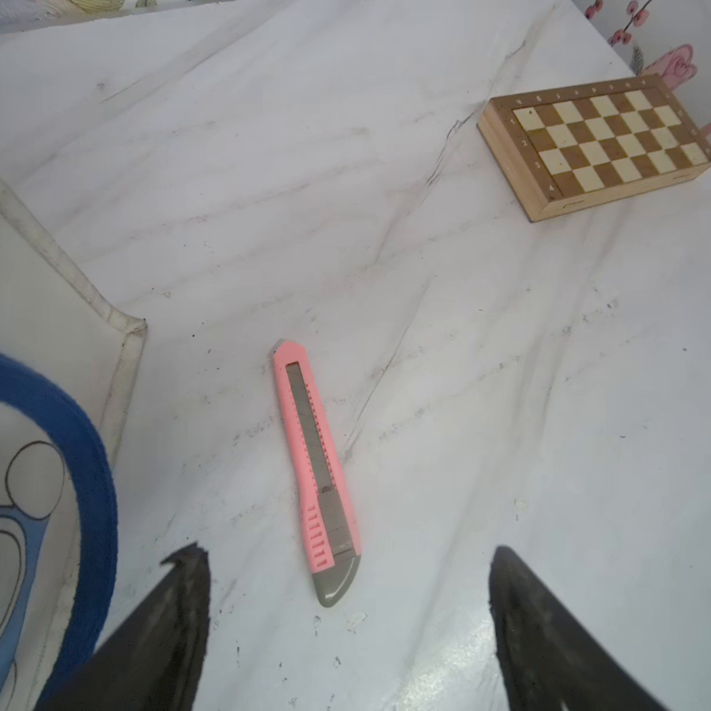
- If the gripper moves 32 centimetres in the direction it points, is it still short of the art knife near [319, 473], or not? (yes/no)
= No
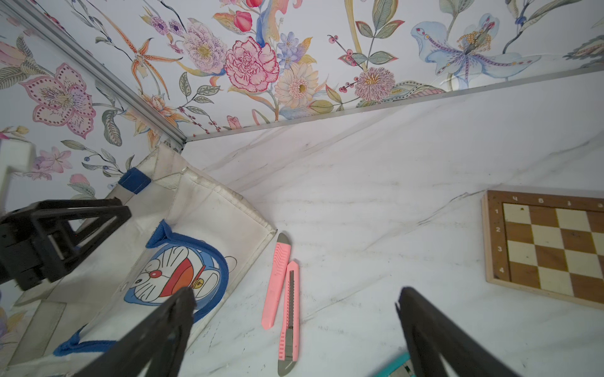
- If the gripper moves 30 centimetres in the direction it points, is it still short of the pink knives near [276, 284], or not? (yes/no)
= No
